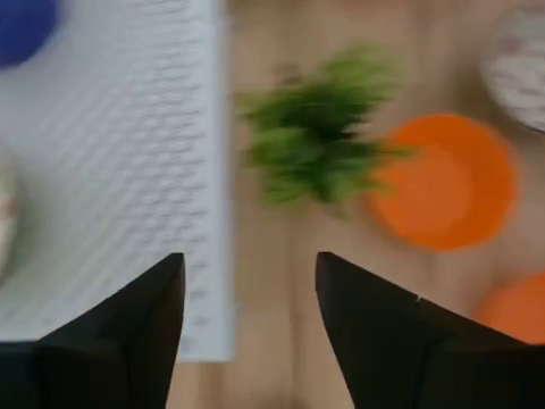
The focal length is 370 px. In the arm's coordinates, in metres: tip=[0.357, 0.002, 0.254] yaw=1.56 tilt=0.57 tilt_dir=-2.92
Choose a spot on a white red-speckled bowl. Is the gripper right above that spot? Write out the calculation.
White red-speckled bowl: at (530, 64)
Going straight down, the gripper lands at: (270, 280)
Gap right in the image ≈ 0.262 m
Gap up in the image ≈ 0.208 m
Image right, in the arm's axes = (cos(yaw), sin(yaw)) = (cos(1.56), sin(1.56)) = (0.011, 1.000)
Image up, in the arm's axes = (-sin(yaw), cos(yaw)) = (-1.000, 0.011)
Move = gap right × image right + gap up × image up = 0.262 × (0.011, 1.000) + 0.208 × (-1.000, 0.011) = (-0.205, 0.264) m
Target = tip + move = (0.357, 0.002) + (-0.205, 0.264) = (0.152, 0.266) m
Length of the move = √((-0.205)² + 0.264²) = 0.334 m
Lined up (within 0.02 m)? 0.334 ≥ 0.02, so no
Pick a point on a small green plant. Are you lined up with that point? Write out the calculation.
Small green plant: at (309, 153)
Going straight down, the gripper lands at: (270, 280)
Gap right in the image ≈ 0.030 m
Gap up in the image ≈ 0.080 m
Image right, in the arm's axes = (cos(yaw), sin(yaw)) = (cos(1.56), sin(1.56)) = (0.011, 1.000)
Image up, in the arm's axes = (-sin(yaw), cos(yaw)) = (-1.000, 0.011)
Move = gap right × image right + gap up × image up = 0.030 × (0.011, 1.000) + 0.080 × (-1.000, 0.011) = (-0.080, 0.031) m
Target = tip + move = (0.357, 0.002) + (-0.080, 0.031) = (0.277, 0.033) m
Length of the move = √((-0.080)² + 0.031²) = 0.086 m
Lined up (within 0.02 m)? 0.086 ≥ 0.02, so no
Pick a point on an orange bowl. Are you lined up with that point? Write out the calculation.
Orange bowl: at (445, 200)
Going straight down, the gripper lands at: (270, 280)
Gap right in the image ≈ 0.169 m
Gap up in the image ≈ 0.074 m
Image right, in the arm's axes = (cos(yaw), sin(yaw)) = (cos(1.56), sin(1.56)) = (0.011, 1.000)
Image up, in the arm's axes = (-sin(yaw), cos(yaw)) = (-1.000, 0.011)
Move = gap right × image right + gap up × image up = 0.169 × (0.011, 1.000) + 0.074 × (-1.000, 0.011) = (-0.072, 0.170) m
Target = tip + move = (0.357, 0.002) + (-0.072, 0.170) = (0.285, 0.172) m
Length of the move = √((-0.072)² + 0.170²) = 0.185 m
Lined up (within 0.02 m)? 0.185 ≥ 0.02, so no
